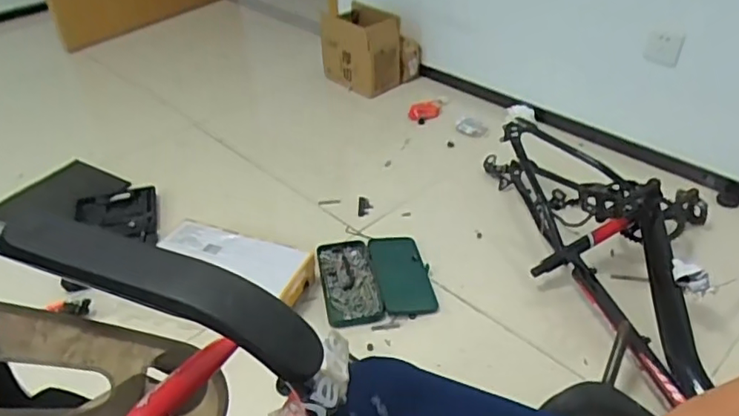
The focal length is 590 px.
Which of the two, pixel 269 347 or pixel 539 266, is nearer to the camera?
pixel 269 347

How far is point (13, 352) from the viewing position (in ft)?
1.426

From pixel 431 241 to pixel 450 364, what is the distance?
0.331 metres

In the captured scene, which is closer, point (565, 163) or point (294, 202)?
point (565, 163)

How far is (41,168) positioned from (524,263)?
1.555 meters

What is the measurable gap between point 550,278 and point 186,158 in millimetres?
1127

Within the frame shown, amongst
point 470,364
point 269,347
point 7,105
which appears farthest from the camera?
point 7,105

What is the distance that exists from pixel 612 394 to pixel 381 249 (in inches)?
23.59

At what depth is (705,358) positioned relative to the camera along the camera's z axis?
1.206 metres

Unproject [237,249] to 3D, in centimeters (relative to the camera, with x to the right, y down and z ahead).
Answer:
(-30.5, 9.6, 135.1)

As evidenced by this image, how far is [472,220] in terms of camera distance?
150.0cm

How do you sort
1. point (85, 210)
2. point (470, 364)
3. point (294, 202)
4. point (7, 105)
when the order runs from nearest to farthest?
point (470, 364), point (85, 210), point (294, 202), point (7, 105)

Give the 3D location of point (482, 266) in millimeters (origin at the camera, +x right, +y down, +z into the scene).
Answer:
(263, 136, 1366)

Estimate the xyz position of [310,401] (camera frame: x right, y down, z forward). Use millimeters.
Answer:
(-45, 146, 444)

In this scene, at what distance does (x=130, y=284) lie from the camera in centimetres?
42.6

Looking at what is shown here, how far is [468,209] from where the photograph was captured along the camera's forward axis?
153.7cm

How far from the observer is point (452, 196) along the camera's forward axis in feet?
5.223

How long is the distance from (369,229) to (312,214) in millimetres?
197

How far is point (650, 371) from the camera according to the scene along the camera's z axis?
1.101 meters

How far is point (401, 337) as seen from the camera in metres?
1.238

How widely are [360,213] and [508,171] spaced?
0.459 m

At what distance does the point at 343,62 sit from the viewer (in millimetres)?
1966

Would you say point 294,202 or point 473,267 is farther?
point 294,202
